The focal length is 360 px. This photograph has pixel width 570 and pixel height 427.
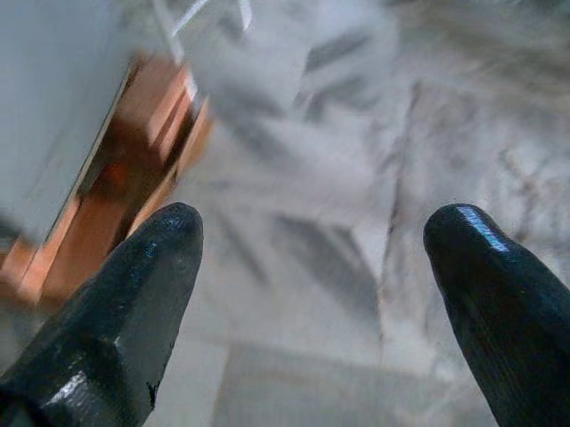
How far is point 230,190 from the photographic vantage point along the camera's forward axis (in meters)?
0.92

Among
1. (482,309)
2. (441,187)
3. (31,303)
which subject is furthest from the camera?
(441,187)

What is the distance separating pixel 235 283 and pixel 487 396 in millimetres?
768

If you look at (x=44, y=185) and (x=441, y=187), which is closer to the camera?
(x=44, y=185)

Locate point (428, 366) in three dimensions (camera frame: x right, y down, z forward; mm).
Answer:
(313, 338, 786)

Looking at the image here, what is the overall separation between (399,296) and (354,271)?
0.384 feet

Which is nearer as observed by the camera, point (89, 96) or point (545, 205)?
point (89, 96)

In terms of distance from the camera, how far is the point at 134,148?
832mm

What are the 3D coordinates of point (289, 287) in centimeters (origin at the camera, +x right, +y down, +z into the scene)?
(1.3, 17.6, 82.8)

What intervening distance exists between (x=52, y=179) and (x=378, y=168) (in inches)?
30.78

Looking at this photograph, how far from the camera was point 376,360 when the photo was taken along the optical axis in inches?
30.59

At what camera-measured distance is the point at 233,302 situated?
79.6 cm

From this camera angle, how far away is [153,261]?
0.230ft

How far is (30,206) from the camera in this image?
1.703ft

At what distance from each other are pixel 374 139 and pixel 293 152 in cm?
25.8

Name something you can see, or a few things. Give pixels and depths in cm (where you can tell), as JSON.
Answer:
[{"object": "grey fridge", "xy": [44, 106]}, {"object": "grey-veined marble floor", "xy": [356, 177], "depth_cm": 100.0}]

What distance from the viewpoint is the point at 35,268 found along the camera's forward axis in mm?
652

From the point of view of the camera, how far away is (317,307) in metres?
0.82
